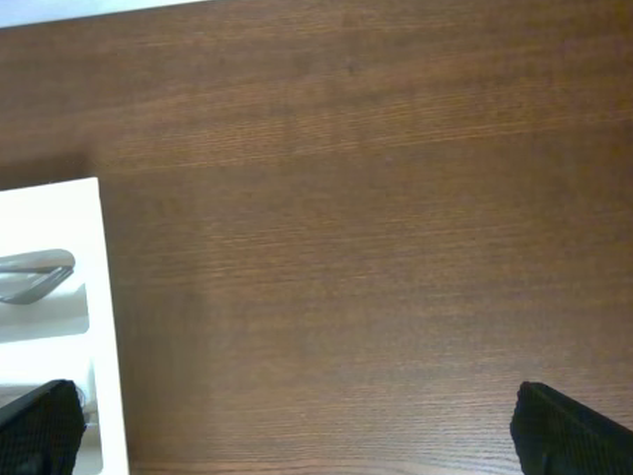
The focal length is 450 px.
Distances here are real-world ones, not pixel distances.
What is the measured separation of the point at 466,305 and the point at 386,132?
6.13 inches

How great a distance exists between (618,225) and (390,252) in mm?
183

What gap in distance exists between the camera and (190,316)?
1.221 feet

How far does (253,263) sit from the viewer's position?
375 mm

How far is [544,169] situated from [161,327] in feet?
1.119

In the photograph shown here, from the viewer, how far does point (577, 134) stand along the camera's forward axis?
38.1 cm

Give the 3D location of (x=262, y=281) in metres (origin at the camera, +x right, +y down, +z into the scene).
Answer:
(-0.046, 0.036, 0.374)

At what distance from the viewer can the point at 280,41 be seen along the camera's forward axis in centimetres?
39.2

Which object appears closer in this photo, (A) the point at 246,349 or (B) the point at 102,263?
(B) the point at 102,263

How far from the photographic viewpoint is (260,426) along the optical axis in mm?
363

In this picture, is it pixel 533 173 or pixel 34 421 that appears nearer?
pixel 34 421

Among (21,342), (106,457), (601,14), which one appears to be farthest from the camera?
(601,14)

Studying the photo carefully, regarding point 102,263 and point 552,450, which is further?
point 102,263

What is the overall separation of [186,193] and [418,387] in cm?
24.8

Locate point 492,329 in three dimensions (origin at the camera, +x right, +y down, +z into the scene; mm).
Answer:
(139, 73, 368)

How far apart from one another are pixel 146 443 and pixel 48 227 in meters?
0.197

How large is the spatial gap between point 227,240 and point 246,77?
5.63 inches

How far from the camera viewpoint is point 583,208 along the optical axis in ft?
1.231

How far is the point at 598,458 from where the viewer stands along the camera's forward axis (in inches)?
2.80

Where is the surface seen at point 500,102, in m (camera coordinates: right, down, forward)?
(0.153, -0.112, 0.384)

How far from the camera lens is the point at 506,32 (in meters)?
0.390

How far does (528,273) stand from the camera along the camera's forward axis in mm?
371

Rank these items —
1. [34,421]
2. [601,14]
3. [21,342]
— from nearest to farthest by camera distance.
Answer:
[34,421]
[21,342]
[601,14]
